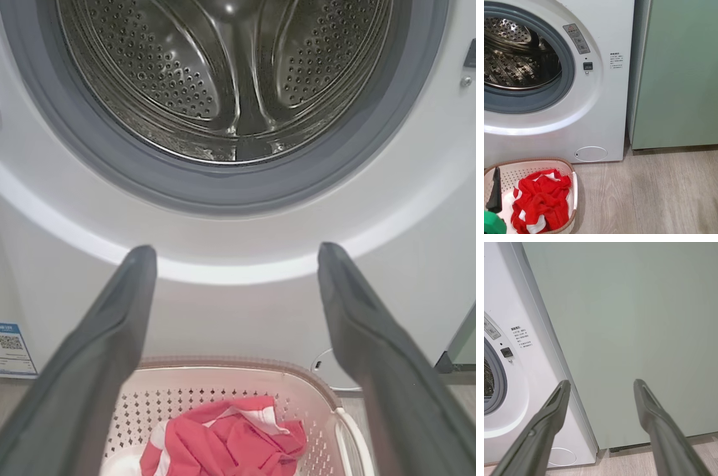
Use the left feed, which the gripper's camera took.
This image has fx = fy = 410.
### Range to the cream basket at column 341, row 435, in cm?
It's 42.0 cm away.

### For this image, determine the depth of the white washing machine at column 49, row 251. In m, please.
0.428 m or so.

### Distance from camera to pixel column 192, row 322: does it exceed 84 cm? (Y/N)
N.

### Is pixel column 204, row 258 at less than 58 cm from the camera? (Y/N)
Y.

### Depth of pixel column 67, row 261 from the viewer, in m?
Looks like 0.436 m.

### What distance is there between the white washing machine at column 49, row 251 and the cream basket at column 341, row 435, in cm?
Close to 35.8 cm.

